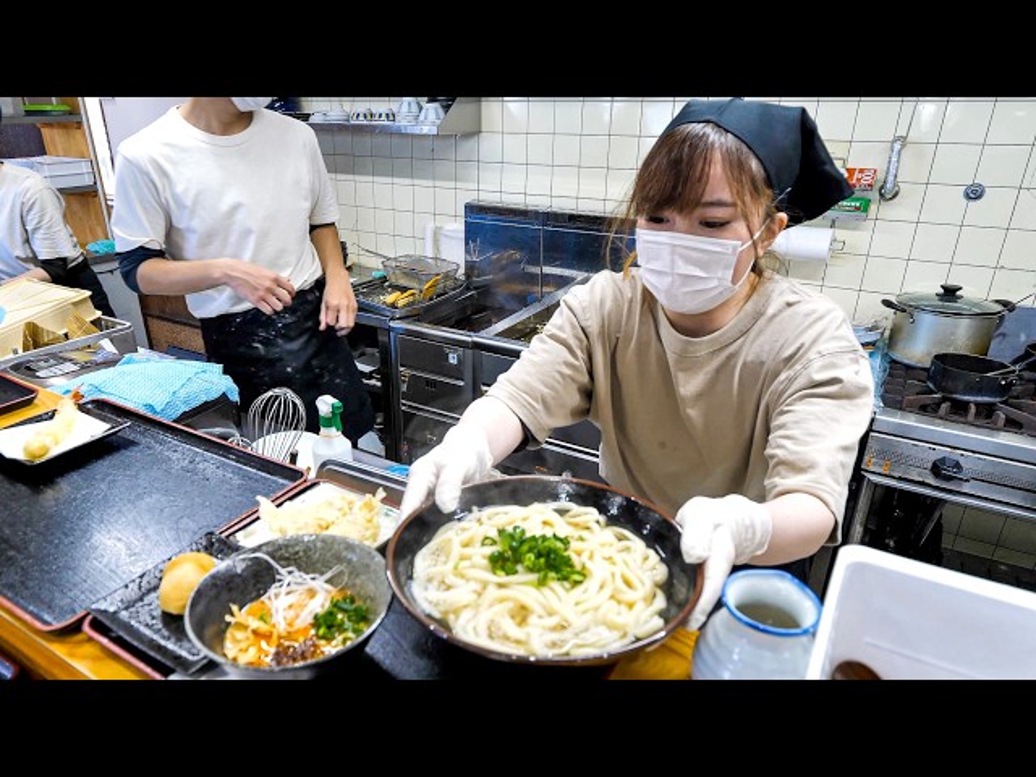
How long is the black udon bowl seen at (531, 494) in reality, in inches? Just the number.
11.1
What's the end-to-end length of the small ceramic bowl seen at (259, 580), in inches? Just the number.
6.8
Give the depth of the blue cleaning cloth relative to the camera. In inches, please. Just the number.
45.1
